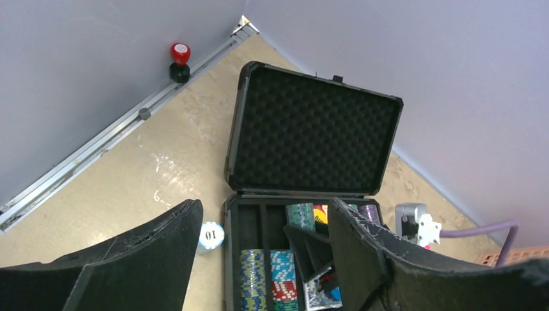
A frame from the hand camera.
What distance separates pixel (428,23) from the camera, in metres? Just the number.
0.541
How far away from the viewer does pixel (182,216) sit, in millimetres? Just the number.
117
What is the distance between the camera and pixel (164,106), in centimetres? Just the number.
52.8
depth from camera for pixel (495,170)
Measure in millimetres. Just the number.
681
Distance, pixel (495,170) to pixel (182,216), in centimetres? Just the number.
80.7
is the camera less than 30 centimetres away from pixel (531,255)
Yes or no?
no
